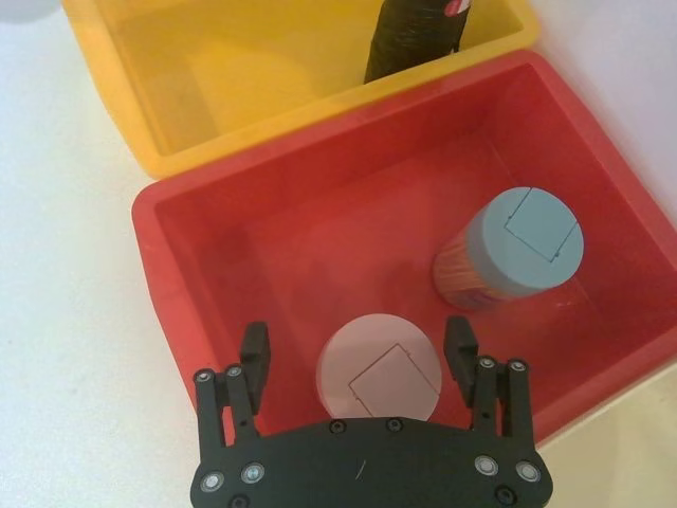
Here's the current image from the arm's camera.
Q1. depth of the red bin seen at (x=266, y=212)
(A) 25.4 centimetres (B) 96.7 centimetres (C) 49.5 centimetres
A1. A

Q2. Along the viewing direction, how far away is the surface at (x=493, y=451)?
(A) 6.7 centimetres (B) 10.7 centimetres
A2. B

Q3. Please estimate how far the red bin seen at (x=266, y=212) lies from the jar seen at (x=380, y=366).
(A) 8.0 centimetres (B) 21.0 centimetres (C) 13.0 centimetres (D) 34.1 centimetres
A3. C

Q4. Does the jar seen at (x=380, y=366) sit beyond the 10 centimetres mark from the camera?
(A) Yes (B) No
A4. A

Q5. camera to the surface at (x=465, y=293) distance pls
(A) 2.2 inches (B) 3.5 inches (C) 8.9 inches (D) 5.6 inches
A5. C

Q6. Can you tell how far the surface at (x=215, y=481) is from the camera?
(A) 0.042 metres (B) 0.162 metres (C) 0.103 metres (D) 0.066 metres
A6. C

